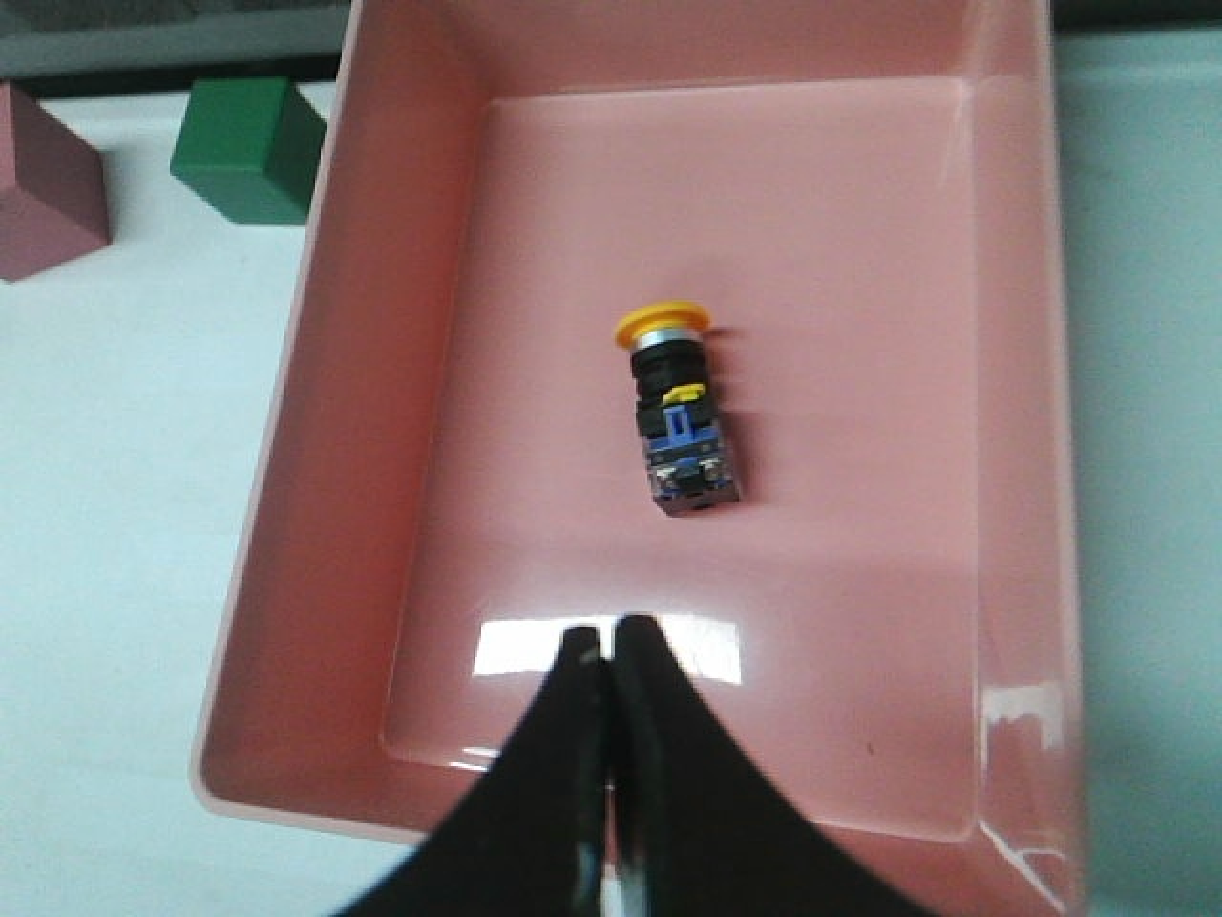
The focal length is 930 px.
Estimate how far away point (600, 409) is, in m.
0.359
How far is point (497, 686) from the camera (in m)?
0.337
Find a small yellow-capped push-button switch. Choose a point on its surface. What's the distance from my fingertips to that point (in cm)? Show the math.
Where the fingertips would meet: at (624, 692), depth ≈ 11.7 cm
Small yellow-capped push-button switch: at (676, 417), depth ≈ 31.7 cm
Forward = object depth − fingertip depth = 31.7 − 11.7 = 20.0 cm
Right of the fingertips ≈ 1.9 cm
Down from the fingertips ≈ -3.9 cm
Total distance = √(forward² + right² + down²) = √(20.0² + 1.9² + (-3.9)²) = 20.5 cm
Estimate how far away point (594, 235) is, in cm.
38.1
